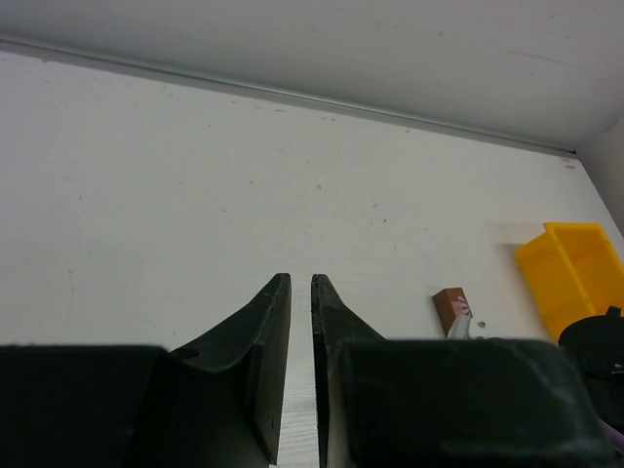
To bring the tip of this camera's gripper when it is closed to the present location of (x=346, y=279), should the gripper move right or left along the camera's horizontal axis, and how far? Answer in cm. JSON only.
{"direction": "right", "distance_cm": 4.6}

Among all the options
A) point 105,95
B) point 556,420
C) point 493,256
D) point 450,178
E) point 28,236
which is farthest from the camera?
point 450,178

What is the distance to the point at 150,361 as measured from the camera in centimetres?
3.7

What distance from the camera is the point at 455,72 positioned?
2.178 ft

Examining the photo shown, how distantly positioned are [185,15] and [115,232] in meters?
0.337

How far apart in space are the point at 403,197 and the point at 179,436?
1.830 feet

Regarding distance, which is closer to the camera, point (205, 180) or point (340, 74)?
point (205, 180)

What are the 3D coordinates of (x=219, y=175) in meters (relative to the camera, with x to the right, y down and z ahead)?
(-0.123, -0.084, 0.496)

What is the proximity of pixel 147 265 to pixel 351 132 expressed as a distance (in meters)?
0.374

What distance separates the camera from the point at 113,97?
1.666 ft

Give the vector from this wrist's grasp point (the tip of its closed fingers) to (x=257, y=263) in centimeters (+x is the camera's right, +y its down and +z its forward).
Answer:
(-6.1, 1.2, 30.0)

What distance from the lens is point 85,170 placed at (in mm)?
443

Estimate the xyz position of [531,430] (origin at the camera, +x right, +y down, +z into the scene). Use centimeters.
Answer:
(1.7, 1.5, 3.0)

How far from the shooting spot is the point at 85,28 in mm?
538

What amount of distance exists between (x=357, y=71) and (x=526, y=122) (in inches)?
15.60

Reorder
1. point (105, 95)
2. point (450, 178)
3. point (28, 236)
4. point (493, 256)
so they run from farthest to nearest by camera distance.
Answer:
1. point (450, 178)
2. point (493, 256)
3. point (105, 95)
4. point (28, 236)

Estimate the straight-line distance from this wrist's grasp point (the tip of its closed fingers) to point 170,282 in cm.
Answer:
30.0

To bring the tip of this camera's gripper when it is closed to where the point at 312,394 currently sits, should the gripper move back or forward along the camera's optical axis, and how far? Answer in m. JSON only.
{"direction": "forward", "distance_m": 0.244}

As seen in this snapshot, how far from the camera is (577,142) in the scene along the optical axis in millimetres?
856

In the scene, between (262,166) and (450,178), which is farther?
(450,178)

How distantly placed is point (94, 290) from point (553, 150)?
0.892 meters

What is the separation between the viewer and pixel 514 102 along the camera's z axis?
29.03 inches

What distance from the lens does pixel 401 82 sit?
2.202 feet

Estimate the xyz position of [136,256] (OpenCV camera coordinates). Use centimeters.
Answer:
(-19.2, 1.9, 41.0)

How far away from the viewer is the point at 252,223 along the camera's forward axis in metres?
0.474

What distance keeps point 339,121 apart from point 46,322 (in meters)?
0.480

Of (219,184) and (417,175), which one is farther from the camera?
(417,175)
